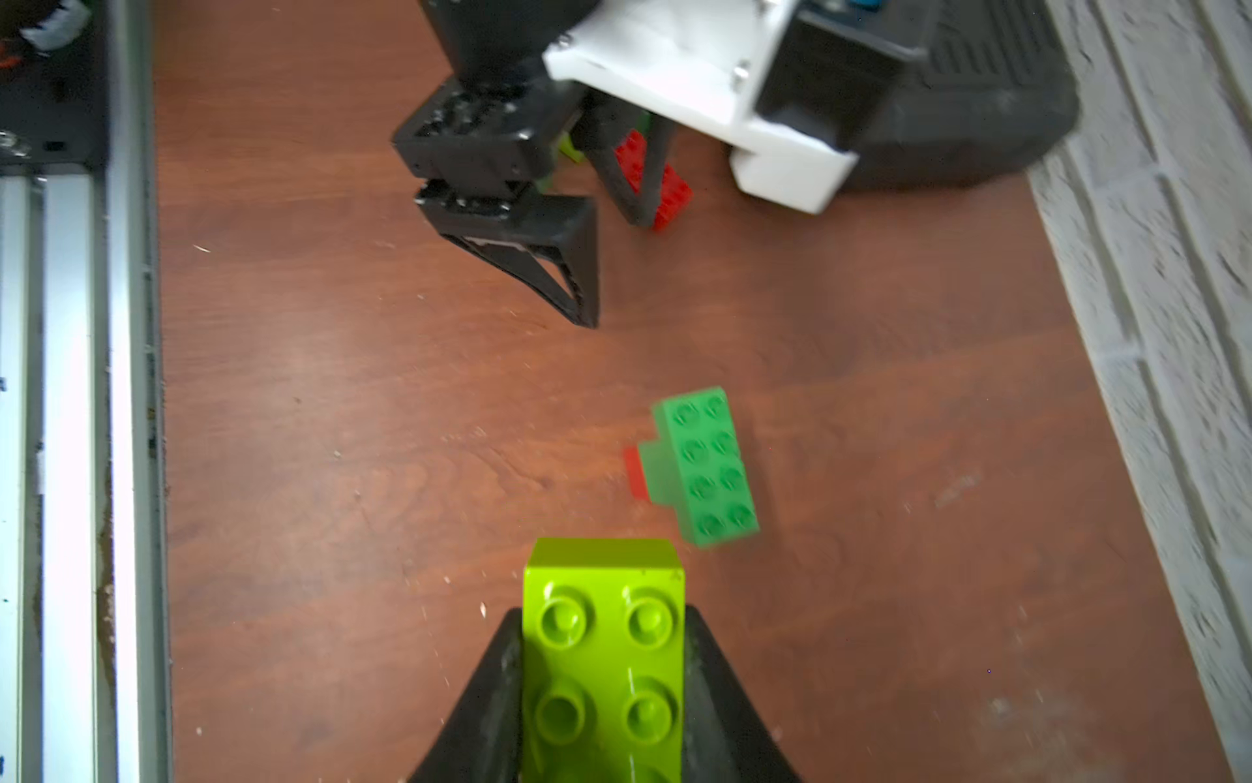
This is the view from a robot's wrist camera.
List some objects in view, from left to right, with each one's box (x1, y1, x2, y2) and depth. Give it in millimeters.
1. red toy block: [623, 445, 650, 500], 290 mm
2. green toy block: [638, 387, 759, 547], 202 mm
3. black plastic case: [844, 0, 1079, 190], 319 mm

